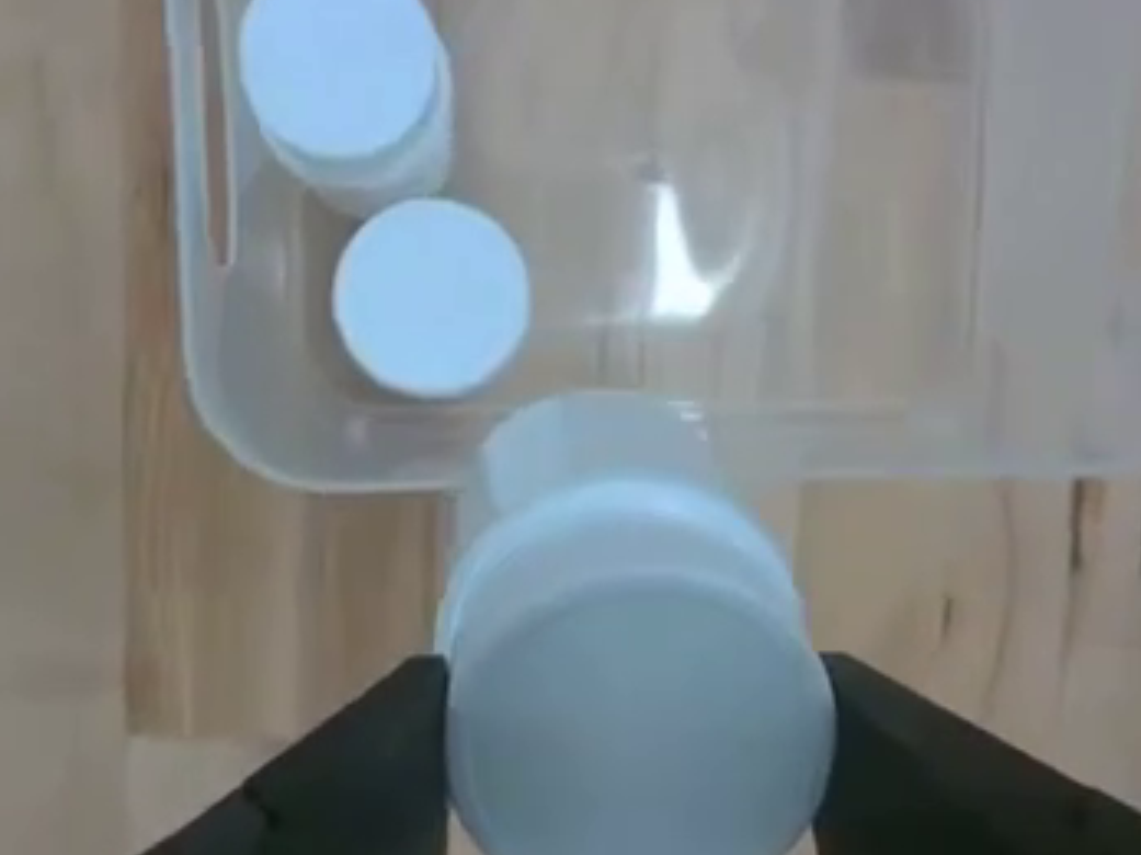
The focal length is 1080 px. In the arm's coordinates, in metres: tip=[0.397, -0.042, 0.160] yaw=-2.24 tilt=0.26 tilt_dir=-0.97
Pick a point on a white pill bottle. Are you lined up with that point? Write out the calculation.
White pill bottle: pixel (642, 734)
Spot straight below the gripper: (625, 700)
Gap right in the picture ≈ -0.001 m
Gap up in the picture ≈ 0.001 m
Picture right, in the arm's axes = (cos(yaw), sin(yaw)) = (cos(-2.24), sin(-2.24)) = (-0.620, -0.784)
Picture up, in the arm's axes = (-sin(yaw), cos(yaw)) = (0.784, -0.620)
Move = gap right × picture right + gap up × picture up = -0.001 × (-0.620, -0.784) + 0.001 × (0.784, -0.620) = (0.001, 0.000) m
New position = tip + move = (0.397, -0.042) + (0.001, 0.000) = (0.398, -0.042) m
Length of the move = √(0.001² + 0.000²) = 0.001 m
Lined up (within 0.02 m)? 0.001 < 0.02, so yes
